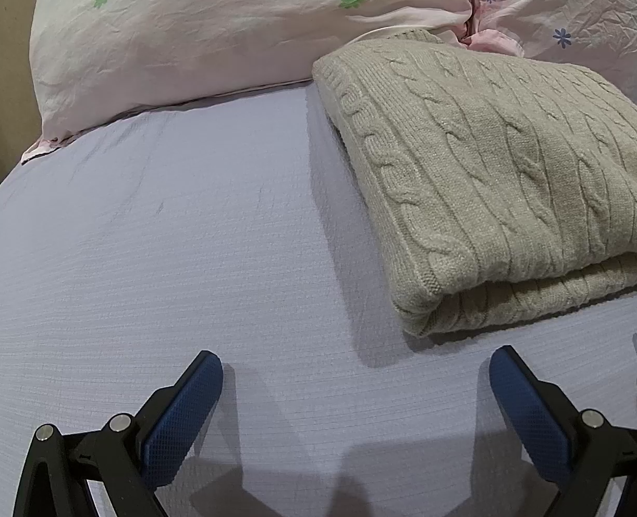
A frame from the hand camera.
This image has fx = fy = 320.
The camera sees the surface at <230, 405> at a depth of 0.108 meters.
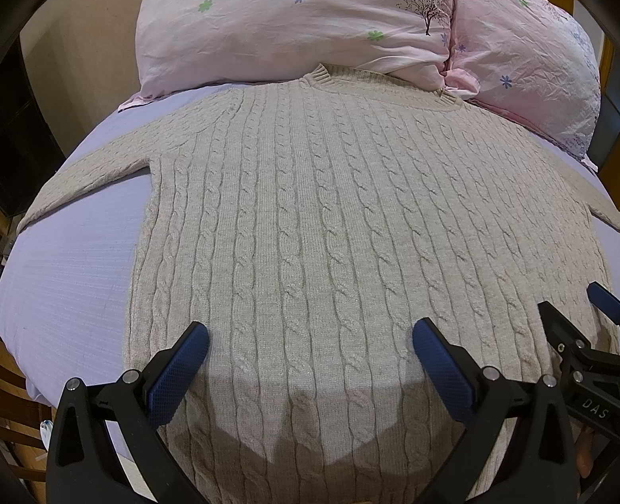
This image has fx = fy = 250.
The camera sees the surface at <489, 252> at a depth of 0.130 meters.
